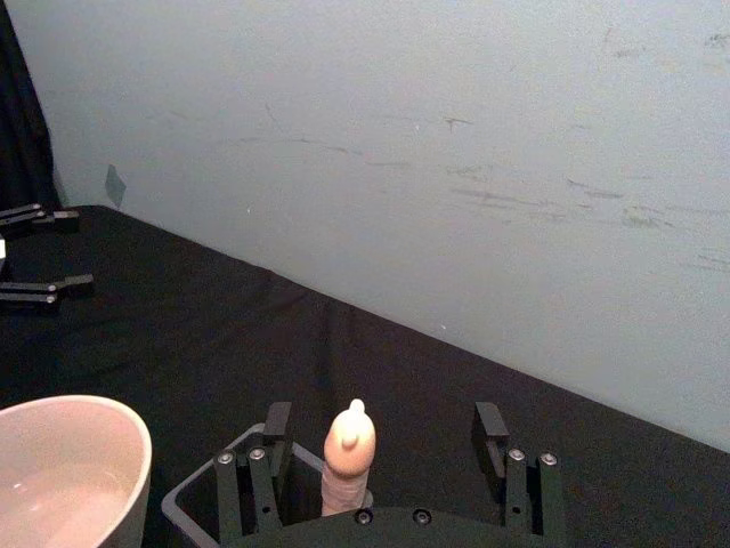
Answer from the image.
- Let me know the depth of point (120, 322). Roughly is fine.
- Roughly 48 centimetres.
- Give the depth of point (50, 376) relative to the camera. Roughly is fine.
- Roughly 40 centimetres.
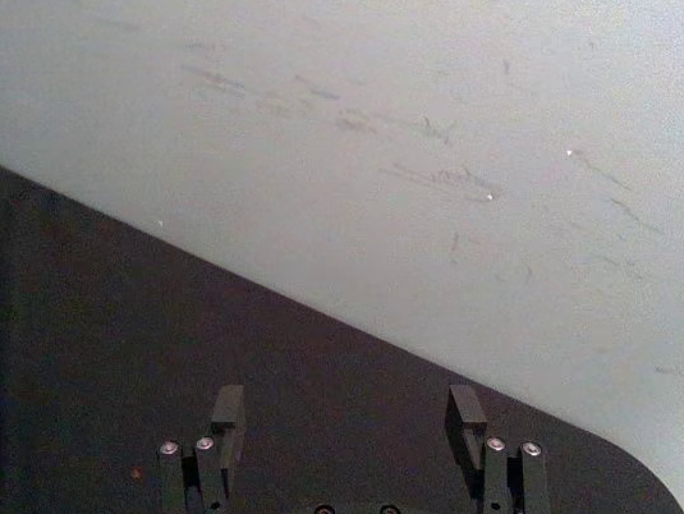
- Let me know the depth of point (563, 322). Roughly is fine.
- Roughly 41 centimetres.
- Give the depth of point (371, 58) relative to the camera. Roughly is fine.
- Roughly 37 centimetres.
